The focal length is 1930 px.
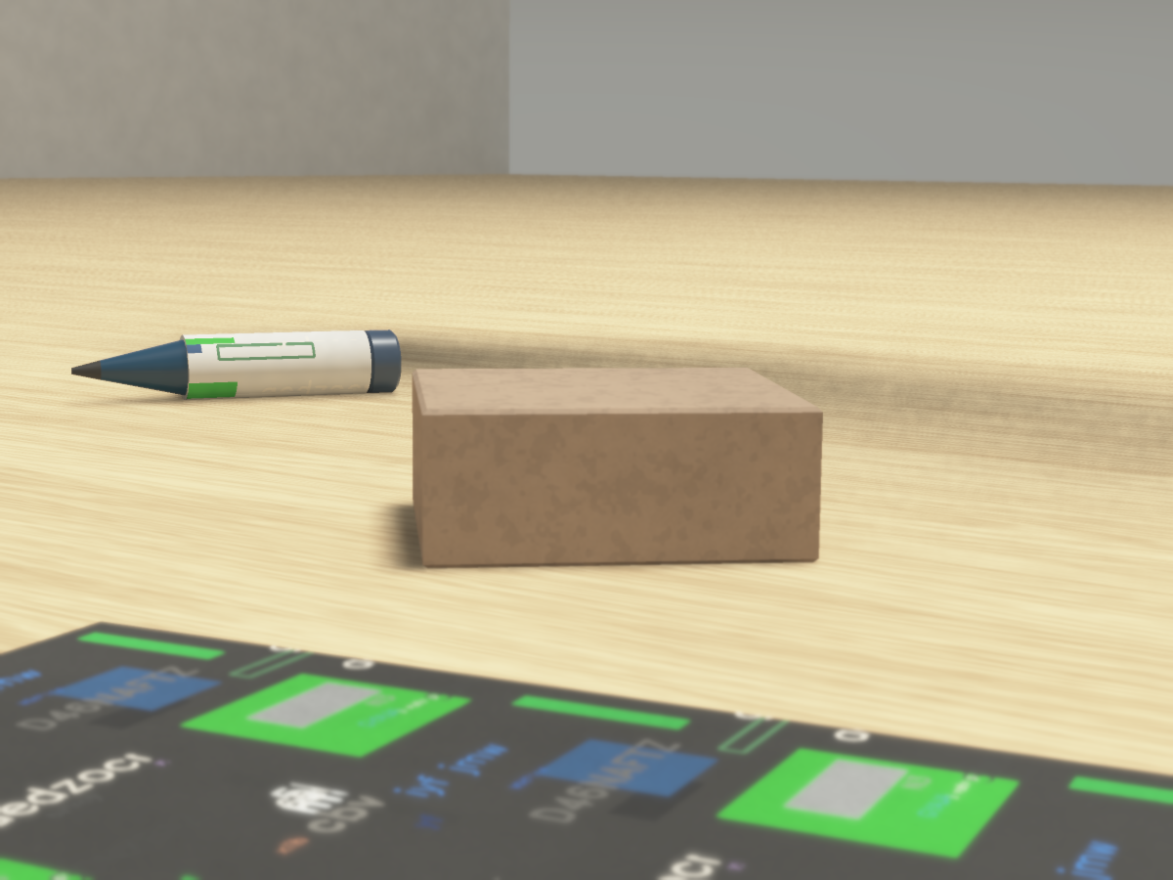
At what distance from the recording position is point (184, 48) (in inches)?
178.03

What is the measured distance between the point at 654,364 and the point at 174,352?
17.2 centimetres

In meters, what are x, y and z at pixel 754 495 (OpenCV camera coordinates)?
(0.028, 0.009, 0.323)

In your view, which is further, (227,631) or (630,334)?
(630,334)

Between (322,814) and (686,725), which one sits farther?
(686,725)

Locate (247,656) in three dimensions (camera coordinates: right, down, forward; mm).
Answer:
(-39, 25, 224)

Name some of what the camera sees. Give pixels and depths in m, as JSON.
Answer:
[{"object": "marker", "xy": [259, 365], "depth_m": 0.528}]

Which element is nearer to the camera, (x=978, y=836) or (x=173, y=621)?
(x=978, y=836)

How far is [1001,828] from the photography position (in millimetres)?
169

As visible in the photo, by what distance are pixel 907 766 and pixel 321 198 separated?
2532 mm

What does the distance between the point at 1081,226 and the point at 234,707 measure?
178.3 cm

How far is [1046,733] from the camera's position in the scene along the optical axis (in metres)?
0.232

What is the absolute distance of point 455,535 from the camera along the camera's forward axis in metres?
0.319

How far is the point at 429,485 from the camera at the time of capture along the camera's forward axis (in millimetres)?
317

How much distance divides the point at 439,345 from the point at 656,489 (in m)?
0.371

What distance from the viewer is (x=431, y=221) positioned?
6.119 feet

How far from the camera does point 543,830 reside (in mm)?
168

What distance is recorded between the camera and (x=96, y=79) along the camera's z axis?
430.8 centimetres
